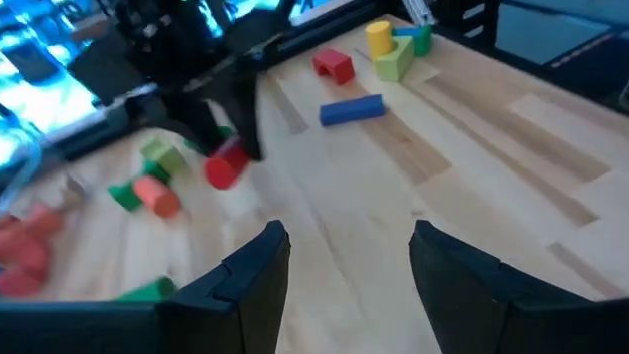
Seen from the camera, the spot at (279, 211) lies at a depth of 318 mm.
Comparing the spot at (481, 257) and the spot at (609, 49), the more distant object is the spot at (609, 49).
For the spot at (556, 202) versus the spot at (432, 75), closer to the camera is the spot at (556, 202).
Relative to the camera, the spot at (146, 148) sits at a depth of 430 mm.
